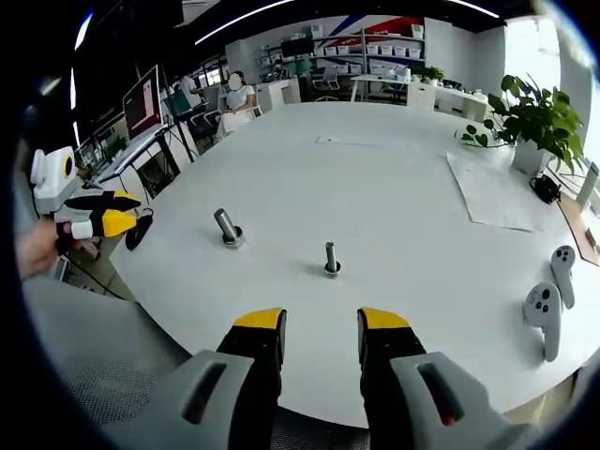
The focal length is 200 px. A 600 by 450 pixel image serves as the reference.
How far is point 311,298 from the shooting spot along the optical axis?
0.759 feet

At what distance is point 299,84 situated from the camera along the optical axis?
360.9 cm

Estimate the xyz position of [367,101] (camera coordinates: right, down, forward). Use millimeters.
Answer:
(1198, -2741, 3738)

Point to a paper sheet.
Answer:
(493,187)

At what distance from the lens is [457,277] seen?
0.701 ft

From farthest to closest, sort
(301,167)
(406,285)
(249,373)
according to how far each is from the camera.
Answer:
(301,167)
(406,285)
(249,373)

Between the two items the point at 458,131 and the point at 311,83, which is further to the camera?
the point at 311,83

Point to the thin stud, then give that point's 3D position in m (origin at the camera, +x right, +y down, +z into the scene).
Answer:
(331,260), at (0.020, 0.042, 0.225)

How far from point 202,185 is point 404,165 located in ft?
1.703

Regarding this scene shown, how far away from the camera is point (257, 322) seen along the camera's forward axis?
86 millimetres

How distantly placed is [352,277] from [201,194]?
16.36 inches

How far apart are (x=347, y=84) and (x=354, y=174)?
5034 mm

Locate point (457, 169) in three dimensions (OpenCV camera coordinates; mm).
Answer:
(359, -136, 389)

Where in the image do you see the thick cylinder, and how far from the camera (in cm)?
(228, 228), 27.9 cm

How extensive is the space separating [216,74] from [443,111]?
615.5 centimetres

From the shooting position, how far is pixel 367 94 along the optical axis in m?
3.992

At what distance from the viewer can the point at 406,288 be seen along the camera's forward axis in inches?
8.71

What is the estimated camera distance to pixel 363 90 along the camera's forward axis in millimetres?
3946

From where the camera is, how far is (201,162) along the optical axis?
0.596 m

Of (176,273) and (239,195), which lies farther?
(239,195)
